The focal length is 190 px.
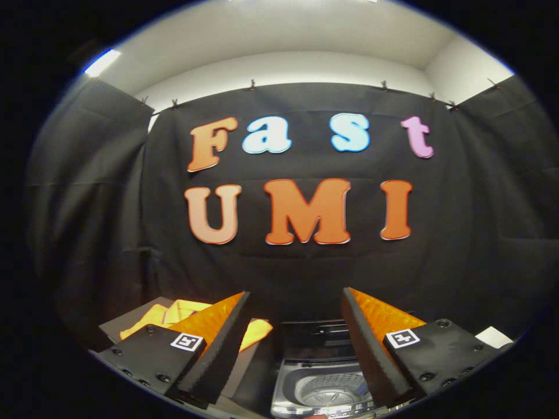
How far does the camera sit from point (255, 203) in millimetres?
849

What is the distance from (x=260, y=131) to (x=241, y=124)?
4.67 inches

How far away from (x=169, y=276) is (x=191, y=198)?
0.557 m

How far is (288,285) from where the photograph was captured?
837 mm

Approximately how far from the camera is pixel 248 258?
86.0cm

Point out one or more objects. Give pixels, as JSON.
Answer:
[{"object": "small washing machine", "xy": [322, 384]}]

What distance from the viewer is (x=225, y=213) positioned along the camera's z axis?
869mm

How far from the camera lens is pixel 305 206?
810 millimetres

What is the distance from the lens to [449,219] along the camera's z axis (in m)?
0.710

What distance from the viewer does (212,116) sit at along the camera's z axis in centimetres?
89.1

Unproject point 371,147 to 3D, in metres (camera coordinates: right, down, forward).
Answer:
(0.427, -0.342, 0.767)

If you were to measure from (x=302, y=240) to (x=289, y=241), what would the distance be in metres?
0.060

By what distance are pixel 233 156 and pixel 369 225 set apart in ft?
2.441

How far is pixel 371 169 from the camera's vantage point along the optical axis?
76.1 cm

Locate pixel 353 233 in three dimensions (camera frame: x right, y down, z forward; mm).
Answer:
(327, 121, 787)
